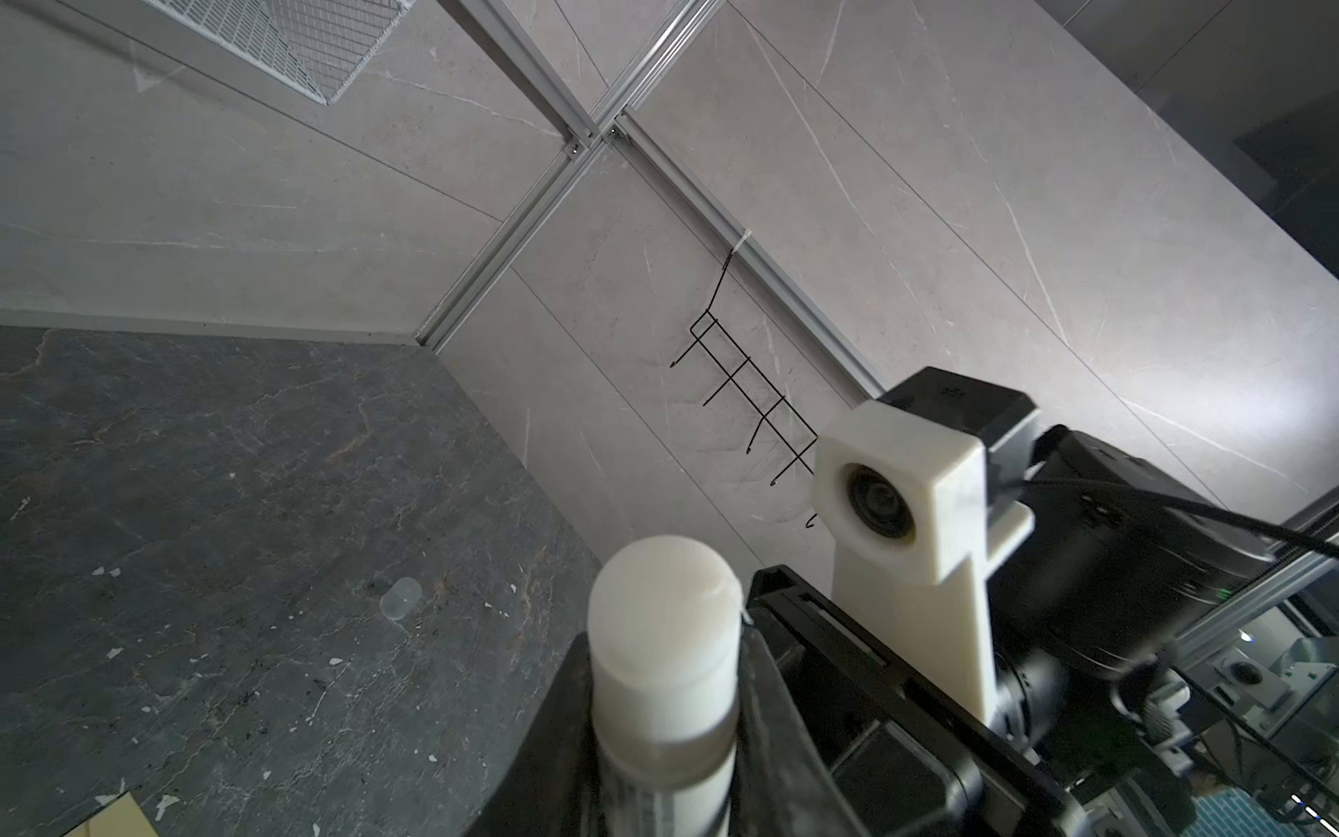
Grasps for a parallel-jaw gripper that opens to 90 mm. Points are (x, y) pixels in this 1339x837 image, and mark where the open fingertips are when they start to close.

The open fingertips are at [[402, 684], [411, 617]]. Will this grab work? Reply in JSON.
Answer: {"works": false, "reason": "finger_hits_object"}

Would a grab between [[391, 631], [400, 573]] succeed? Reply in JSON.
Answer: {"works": true}

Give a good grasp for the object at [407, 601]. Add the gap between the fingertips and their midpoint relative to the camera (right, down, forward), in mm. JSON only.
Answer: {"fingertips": [[378, 583], [418, 619]], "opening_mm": 47, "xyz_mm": [-250, 177, 432]}

